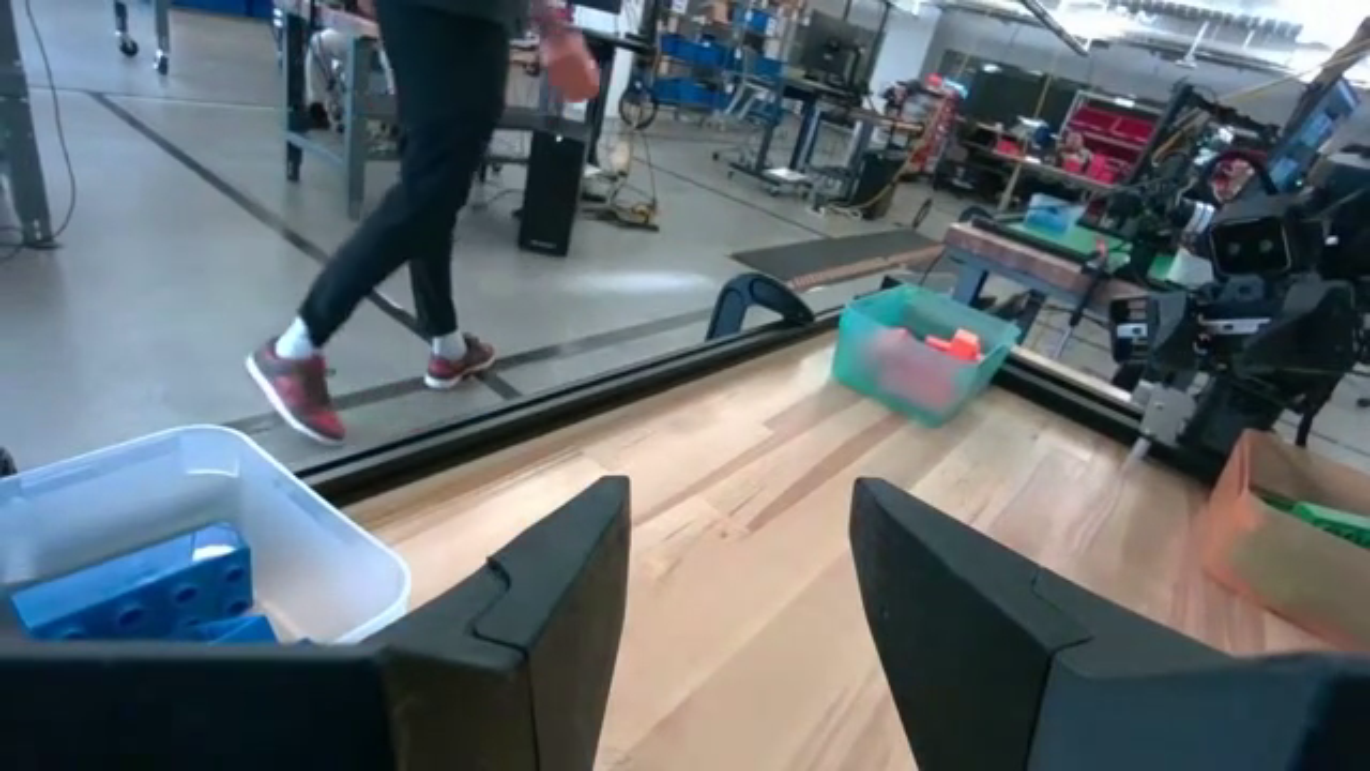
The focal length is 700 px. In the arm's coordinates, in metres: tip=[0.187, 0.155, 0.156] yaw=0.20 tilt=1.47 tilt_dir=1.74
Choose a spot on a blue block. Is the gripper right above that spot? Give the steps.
Blue block: pixel (168, 587)
Spot straight below the gripper: below the picture
Offset right in the picture: about -0.163 m
Offset up in the picture: about 0.092 m
Picture right, in the arm's axes = (cos(yaw), sin(yaw)) = (cos(0.20), sin(0.20)) = (0.980, 0.199)
Picture up, in the arm's axes = (-sin(yaw), cos(yaw)) = (-0.199, 0.980)
Move = offset right * picture right + offset up * picture up = -0.163 * (0.980, 0.199) + 0.092 * (-0.199, 0.980) = (-0.178, 0.058) m
Target = tip + move = (0.187, 0.155) + (-0.178, 0.058) = (0.009, 0.213) m
Distance to move = sqrt((-0.178)^2 + 0.058^2) = 0.187 m
Lined up (within 0.02 m)? 0.187 >= 0.02, so no
